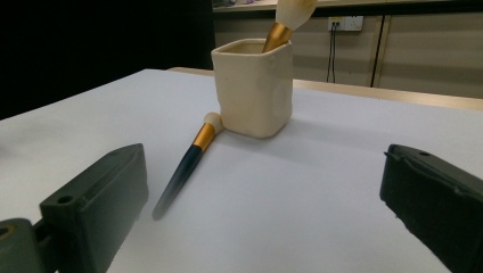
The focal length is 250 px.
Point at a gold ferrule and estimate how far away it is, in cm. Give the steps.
Location: (280, 32)
Edges: (267, 35), (284, 43)
Apparent size = √((284 − 267)² + (43 − 35)²) = 19 px
Real size ≈ 2.2 cm
Distance = focal length × real size ÷ apparent size = 250 × 2.2 ÷ 19 = 28.9 cm
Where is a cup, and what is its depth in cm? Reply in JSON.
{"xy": [254, 77], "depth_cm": 27.0}
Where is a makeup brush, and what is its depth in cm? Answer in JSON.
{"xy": [212, 127], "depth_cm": 32.7}
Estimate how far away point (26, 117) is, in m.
0.47
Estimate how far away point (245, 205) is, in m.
0.23
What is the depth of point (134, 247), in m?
0.20
